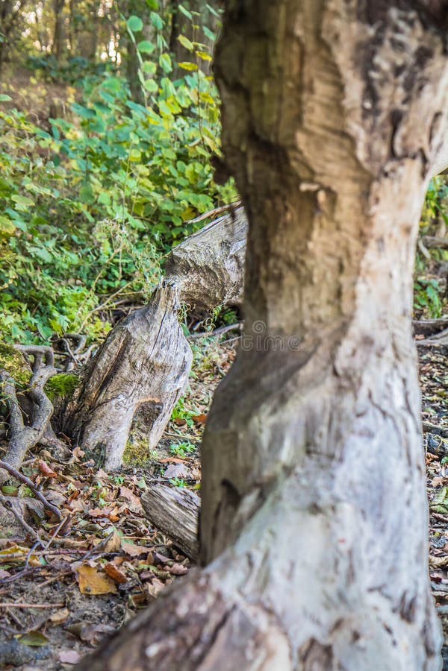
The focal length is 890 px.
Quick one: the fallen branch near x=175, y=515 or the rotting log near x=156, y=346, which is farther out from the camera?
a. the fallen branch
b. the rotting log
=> b.
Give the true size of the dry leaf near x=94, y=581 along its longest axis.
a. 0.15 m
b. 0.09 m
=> b.
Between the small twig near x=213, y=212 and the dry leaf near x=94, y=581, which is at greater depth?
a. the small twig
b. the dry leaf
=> a.
